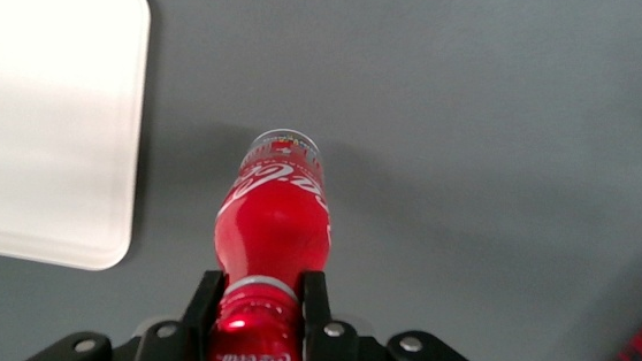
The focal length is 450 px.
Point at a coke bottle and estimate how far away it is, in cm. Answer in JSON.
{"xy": [269, 230], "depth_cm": 16.7}
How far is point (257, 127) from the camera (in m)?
0.39
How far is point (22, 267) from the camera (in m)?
0.43
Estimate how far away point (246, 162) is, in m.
0.25
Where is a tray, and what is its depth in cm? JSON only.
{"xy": [15, 93], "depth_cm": 38.1}
